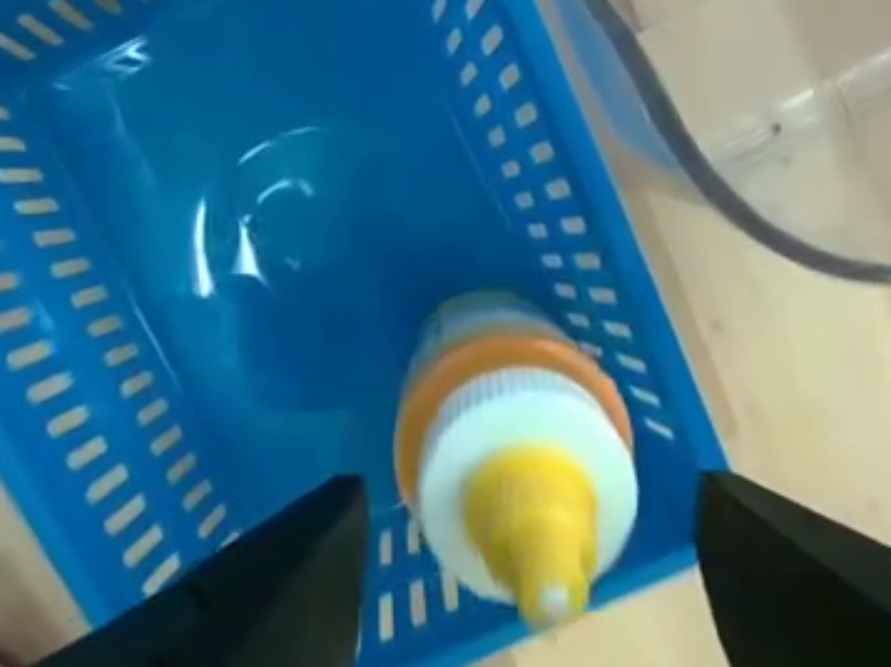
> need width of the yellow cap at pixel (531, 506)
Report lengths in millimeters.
14 millimeters
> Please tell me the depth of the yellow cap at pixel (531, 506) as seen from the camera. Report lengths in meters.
0.087 meters
